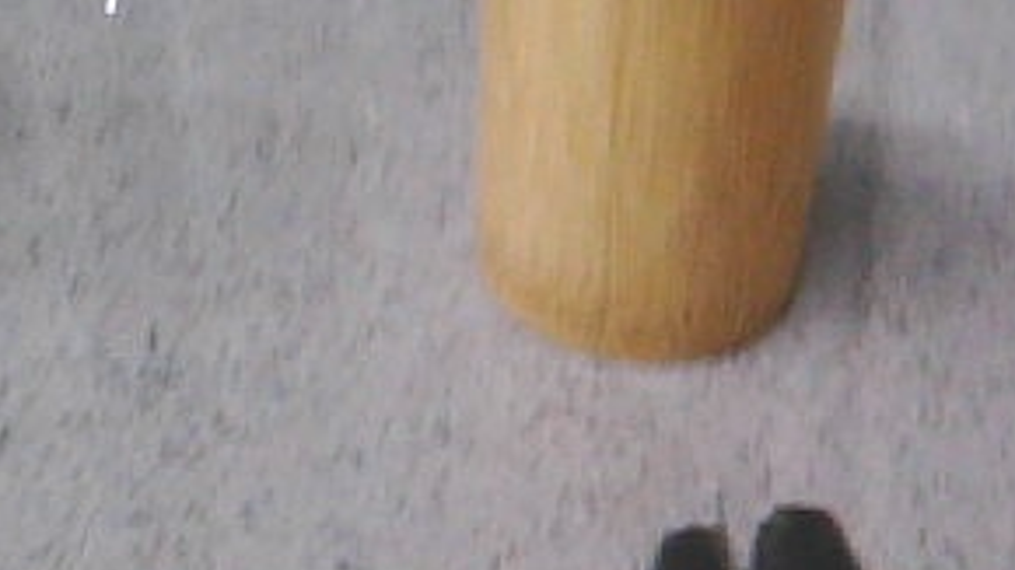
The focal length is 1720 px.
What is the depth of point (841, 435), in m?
0.379
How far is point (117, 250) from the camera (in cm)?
40.0
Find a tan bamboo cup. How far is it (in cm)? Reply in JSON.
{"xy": [705, 131], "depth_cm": 35.4}
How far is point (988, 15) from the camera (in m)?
0.540
